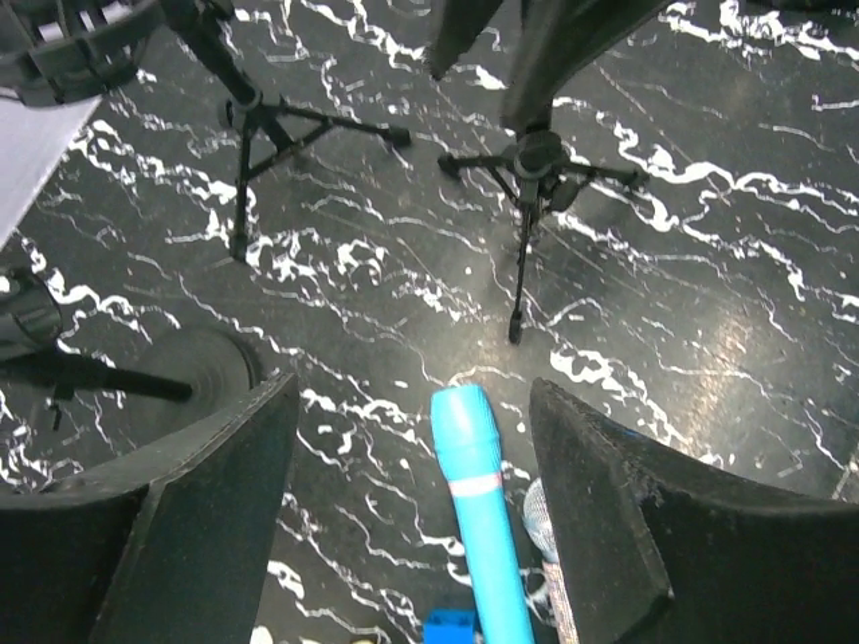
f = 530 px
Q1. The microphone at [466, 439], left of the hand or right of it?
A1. Right.

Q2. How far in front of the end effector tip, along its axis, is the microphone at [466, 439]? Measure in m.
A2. 0.084m.

